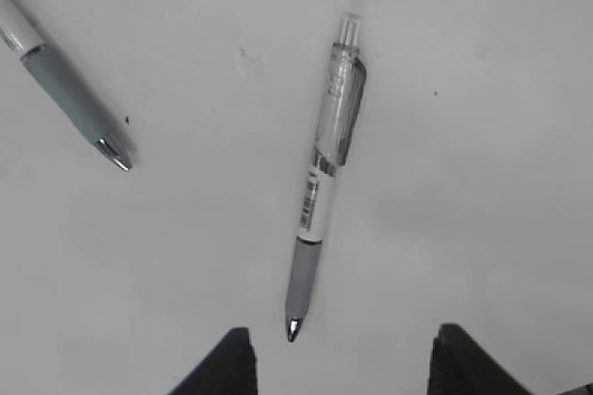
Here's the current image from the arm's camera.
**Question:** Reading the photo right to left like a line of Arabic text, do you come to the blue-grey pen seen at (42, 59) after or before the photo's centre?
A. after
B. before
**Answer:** A.

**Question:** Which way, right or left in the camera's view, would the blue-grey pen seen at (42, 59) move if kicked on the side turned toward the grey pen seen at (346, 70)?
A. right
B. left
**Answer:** B.

